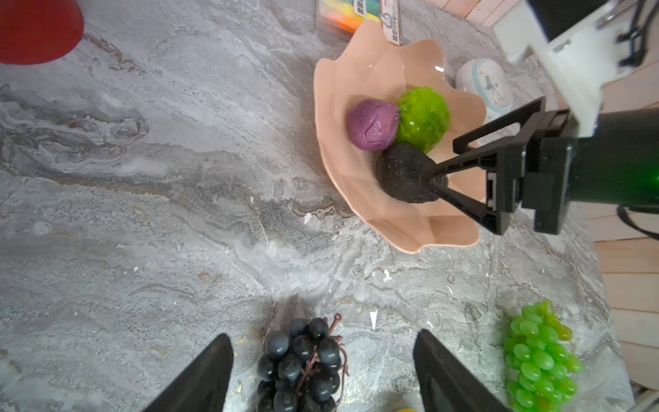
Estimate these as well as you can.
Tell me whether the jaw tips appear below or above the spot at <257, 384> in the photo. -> In the photo, the jaw tips are above the spot at <257, 384>.
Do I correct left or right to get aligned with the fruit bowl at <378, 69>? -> That's right.
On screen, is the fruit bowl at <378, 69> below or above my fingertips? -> The fruit bowl at <378, 69> appears above the fingertips in the image.
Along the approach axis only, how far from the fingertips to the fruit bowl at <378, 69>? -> I'd say 10.6in.
